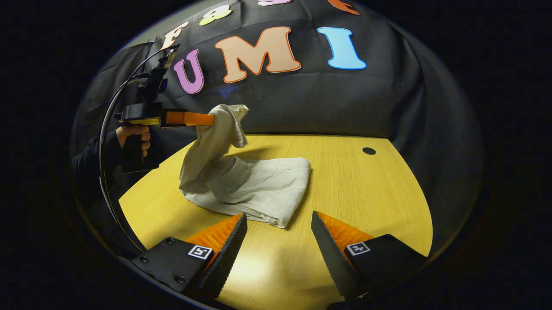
From the camera's point of view, is point x=301, y=95 or point x=186, y=247 farther away? Answer in JSON. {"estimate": "point x=301, y=95"}
Which sits closer to the camera, point x=261, y=57 or point x=378, y=76, in this frame? Answer in JSON. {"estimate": "point x=378, y=76"}
Is point x=195, y=181 nearer to the point the photo was taken from than point x=261, y=206? Answer in JSON. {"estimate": false}
